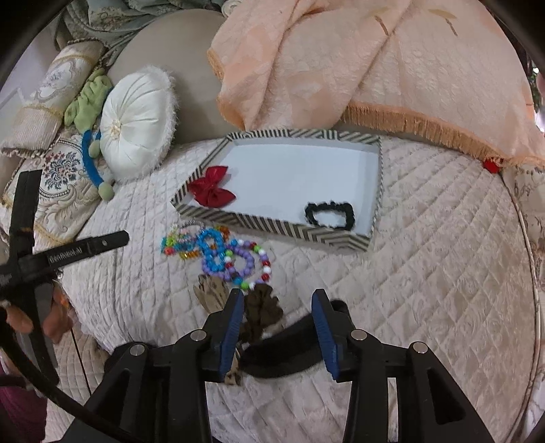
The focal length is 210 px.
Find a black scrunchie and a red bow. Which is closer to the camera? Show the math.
Black scrunchie: pixel (345, 208), depth ≈ 26.4 cm
Red bow: pixel (205, 189), depth ≈ 34.7 cm
Comparison: 26.4 < 34.7
Answer: black scrunchie
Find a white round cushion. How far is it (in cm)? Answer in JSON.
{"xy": [139, 116], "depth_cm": 41.4}
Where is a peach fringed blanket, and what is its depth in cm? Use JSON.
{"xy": [353, 74], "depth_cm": 27.4}
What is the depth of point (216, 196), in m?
0.34
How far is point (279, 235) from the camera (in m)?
0.28
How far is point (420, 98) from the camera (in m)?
0.26
